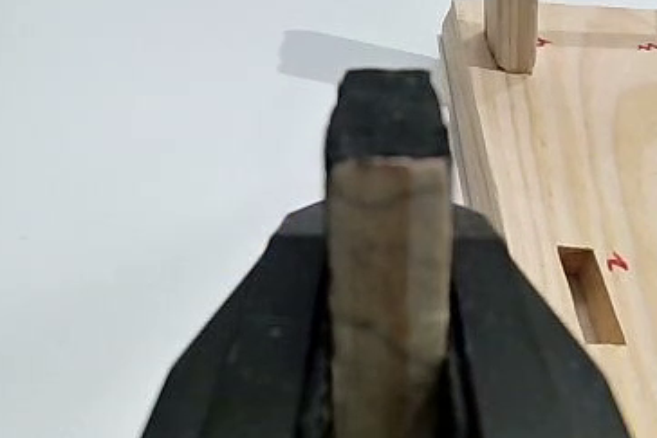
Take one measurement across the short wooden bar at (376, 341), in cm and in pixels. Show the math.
Actual size ≈ 1.3 cm
Edge pixels: (331, 341), (446, 341)
Apparent size = 446 - 331 = 115 px
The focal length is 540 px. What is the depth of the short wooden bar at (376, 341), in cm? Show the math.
Distance = focal length * actual size / apparent size = 540 * 1.3 / 115 = 6.1 cm
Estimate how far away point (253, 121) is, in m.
0.264
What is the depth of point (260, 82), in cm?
28.3
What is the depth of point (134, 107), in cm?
26.1
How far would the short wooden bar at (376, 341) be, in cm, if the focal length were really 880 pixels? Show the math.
Distance = focal length * actual size / apparent size = 880 * 1.3 / 115 = 9.9 cm
